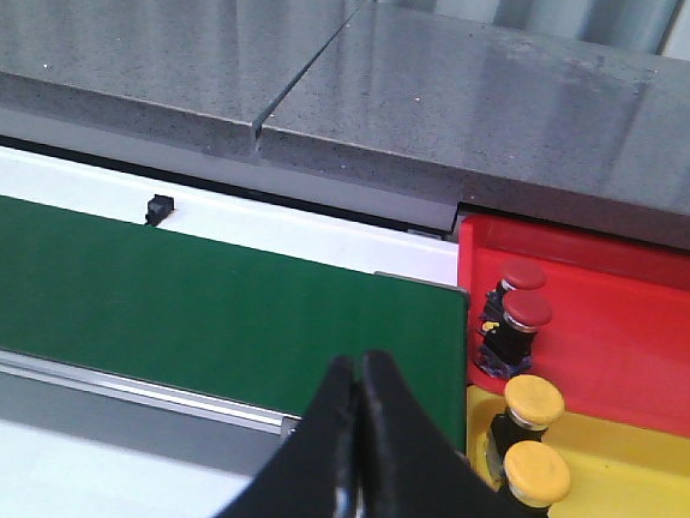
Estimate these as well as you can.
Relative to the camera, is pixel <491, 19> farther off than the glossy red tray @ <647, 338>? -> yep
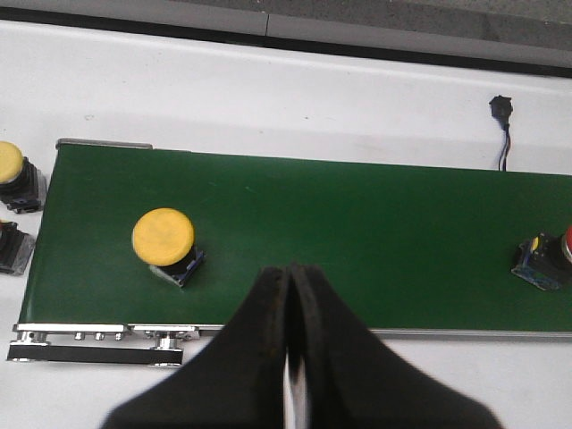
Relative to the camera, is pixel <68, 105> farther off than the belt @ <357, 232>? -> yep
